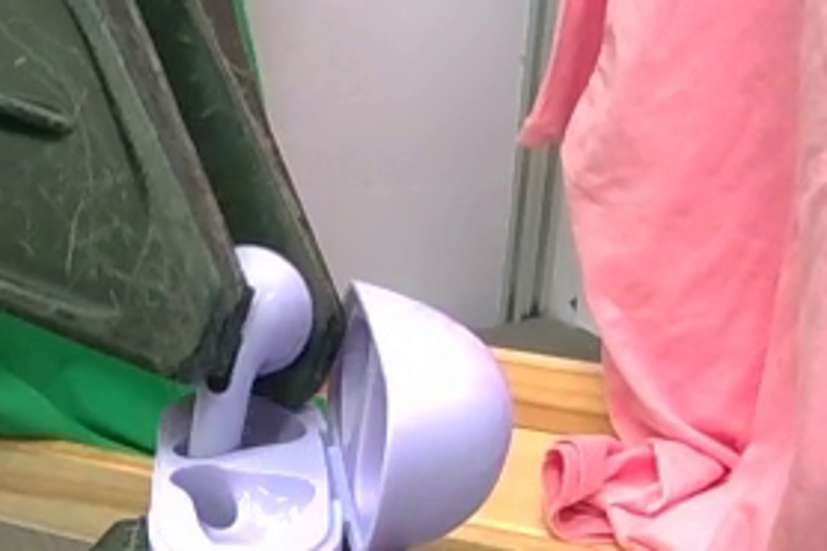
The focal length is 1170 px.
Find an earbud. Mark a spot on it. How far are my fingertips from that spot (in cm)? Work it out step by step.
Where the fingertips would meet: at (246, 550), depth: about 14.9 cm
Earbud: at (275, 335), depth: about 13.2 cm
Ahead = object depth - fingertip depth = 13.2 - 14.9 = -1.7 cm
Right of the fingertips: about 0.3 cm
Down from the fingertips: about -2.6 cm
Distance = sqrt(ahead^2 + right^2 + down^2) = sqrt((-1.7)^2 + 0.3^2 + (-2.6)^2) = 3.1 cm
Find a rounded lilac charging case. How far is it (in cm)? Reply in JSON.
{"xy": [269, 492], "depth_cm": 12.5}
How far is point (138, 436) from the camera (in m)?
0.679
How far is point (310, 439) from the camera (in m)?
0.131
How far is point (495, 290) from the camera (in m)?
0.994
